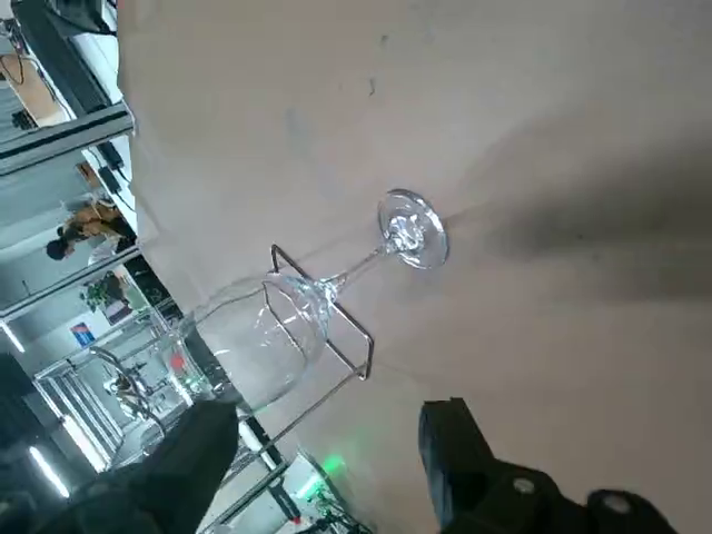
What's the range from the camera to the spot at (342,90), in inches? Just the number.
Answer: 12.3
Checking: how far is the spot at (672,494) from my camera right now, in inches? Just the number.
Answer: 10.9
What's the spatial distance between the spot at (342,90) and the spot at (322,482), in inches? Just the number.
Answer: 48.3
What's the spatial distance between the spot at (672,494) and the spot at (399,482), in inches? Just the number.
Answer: 20.7
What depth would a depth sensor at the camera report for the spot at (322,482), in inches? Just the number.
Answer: 50.0
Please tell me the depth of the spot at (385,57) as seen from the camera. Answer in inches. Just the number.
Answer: 10.4
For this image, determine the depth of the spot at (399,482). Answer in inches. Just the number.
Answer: 29.0
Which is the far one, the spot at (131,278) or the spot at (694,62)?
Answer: spot at (131,278)
